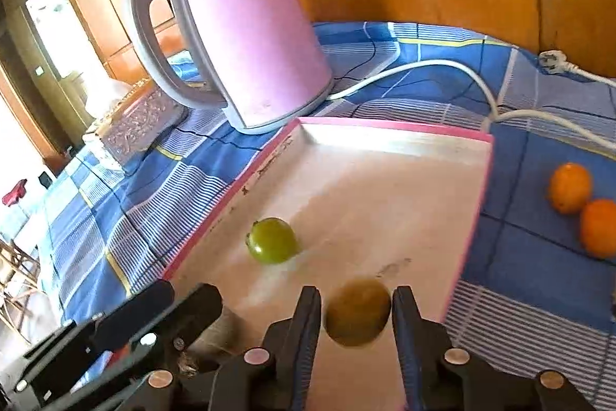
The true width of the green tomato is 0.03 m.
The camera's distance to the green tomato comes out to 0.21 m.
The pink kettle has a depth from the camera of 0.27 m.
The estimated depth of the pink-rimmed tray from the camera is 0.26 m.
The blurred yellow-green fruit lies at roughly 0.10 m from the camera.
